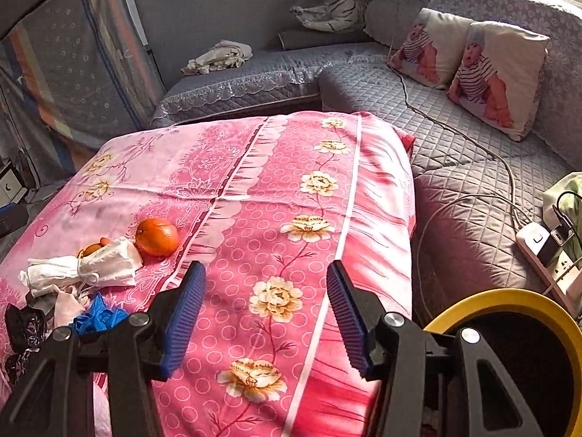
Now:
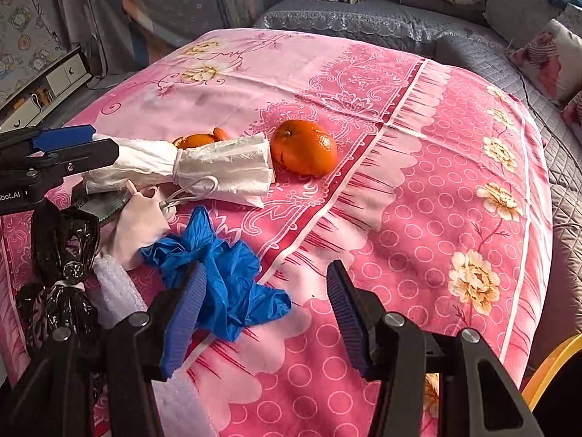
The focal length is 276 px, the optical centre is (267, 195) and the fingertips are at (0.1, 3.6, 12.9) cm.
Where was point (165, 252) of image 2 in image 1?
[80, 322]
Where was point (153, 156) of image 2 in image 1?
[64, 267]
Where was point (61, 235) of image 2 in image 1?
[22, 323]
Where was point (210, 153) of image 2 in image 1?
[93, 258]
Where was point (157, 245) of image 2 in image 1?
[76, 319]
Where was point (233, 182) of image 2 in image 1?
[113, 273]
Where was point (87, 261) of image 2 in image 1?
[40, 335]
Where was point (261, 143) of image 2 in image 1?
[120, 245]
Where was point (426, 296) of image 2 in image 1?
[234, 318]
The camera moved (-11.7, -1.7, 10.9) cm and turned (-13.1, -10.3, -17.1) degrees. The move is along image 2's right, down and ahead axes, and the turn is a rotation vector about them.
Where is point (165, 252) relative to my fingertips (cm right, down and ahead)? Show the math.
Same point in image 1: (80, 322)
Lens distortion: too large to triangulate
Depth ~ 18.1 cm
Right of the camera ~ -7.1 cm
Down from the camera ~ 4.0 cm
Offset = (right, down, depth) - fingertips = (-7.1, 4.0, 18.1) - (0.1, 3.6, 12.9) = (-7.2, 0.4, 5.2) cm
Between the fingers? no
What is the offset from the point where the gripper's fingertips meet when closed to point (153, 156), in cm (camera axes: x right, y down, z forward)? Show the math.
Same point in image 1: (64, 267)
Lens distortion: too large to triangulate
Depth ~ 20.5 cm
Right of the camera ~ -9.0 cm
Down from the camera ~ -3.1 cm
Offset = (right, down, depth) - fingertips = (-9.0, -3.1, 20.5) - (0.1, 3.6, 12.9) = (-9.1, -6.7, 7.6) cm
Between the fingers? no
